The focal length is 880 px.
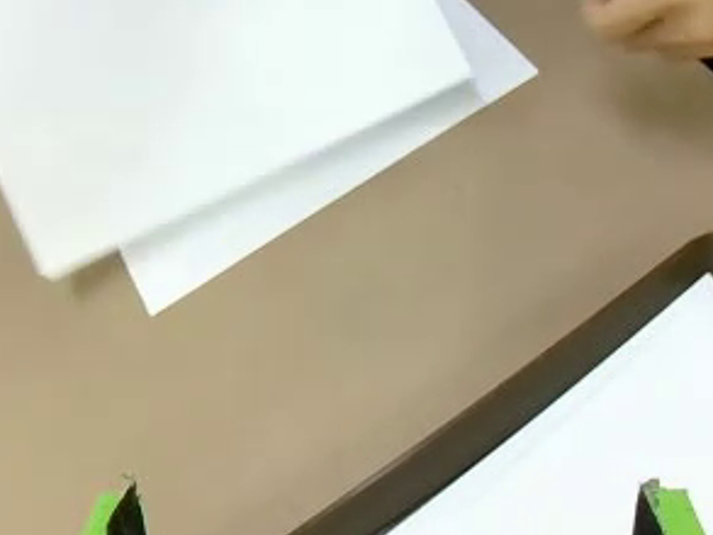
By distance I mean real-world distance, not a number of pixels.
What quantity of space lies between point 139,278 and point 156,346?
0.053m

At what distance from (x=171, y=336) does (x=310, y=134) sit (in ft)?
0.507

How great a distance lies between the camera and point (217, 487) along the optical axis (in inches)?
18.97

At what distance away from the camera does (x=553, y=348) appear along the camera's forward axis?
438 mm

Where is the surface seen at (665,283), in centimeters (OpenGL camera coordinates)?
(16.3, -0.9, -44.5)

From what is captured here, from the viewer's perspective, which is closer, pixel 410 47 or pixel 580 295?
pixel 580 295

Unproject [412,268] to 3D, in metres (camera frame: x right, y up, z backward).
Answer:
(0.033, -0.001, -0.516)

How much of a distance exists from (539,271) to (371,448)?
0.138 meters

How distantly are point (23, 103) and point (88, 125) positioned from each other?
0.045 m

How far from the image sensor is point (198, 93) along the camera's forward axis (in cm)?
54.2

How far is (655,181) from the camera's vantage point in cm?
50.1

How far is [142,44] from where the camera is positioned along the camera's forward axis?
53.0 cm

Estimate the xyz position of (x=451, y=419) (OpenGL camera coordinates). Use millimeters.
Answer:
(51, -82, -467)

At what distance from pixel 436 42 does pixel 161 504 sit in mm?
335

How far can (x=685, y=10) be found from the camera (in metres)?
0.405

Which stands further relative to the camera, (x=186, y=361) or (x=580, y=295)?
(x=186, y=361)

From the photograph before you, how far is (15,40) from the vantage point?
509mm

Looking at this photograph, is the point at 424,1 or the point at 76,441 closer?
the point at 76,441

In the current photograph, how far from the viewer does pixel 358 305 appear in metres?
0.513

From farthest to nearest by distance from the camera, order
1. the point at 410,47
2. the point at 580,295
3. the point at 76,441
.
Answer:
the point at 410,47
the point at 76,441
the point at 580,295

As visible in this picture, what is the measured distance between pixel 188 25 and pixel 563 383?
31.4cm

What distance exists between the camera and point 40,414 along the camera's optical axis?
0.533 m

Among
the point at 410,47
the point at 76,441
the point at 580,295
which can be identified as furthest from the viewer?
the point at 410,47
